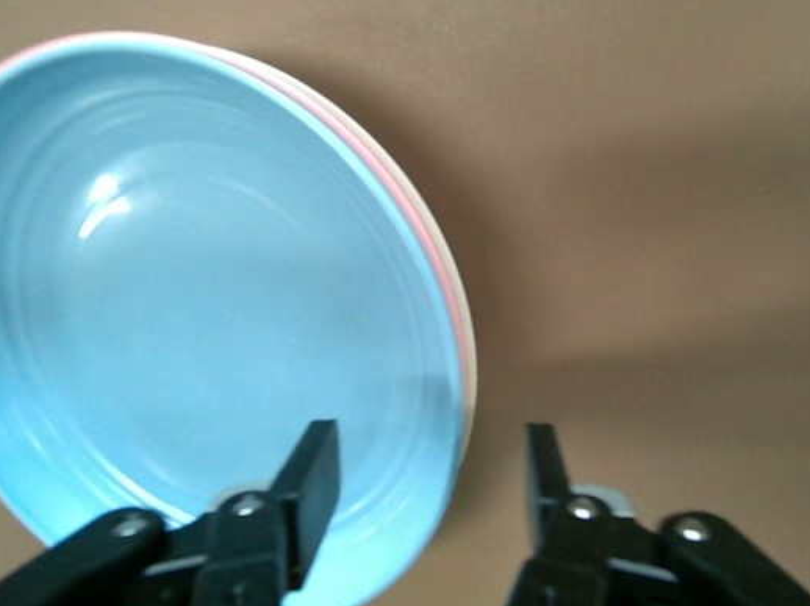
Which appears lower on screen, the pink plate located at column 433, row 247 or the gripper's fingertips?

In the picture, the gripper's fingertips appear lower than the pink plate located at column 433, row 247.

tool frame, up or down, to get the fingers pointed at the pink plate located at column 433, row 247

Shift up.

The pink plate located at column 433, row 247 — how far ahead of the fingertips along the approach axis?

Around 13 mm to go.

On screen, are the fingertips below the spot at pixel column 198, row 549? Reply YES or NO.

NO.

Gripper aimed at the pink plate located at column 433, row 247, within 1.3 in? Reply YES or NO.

NO

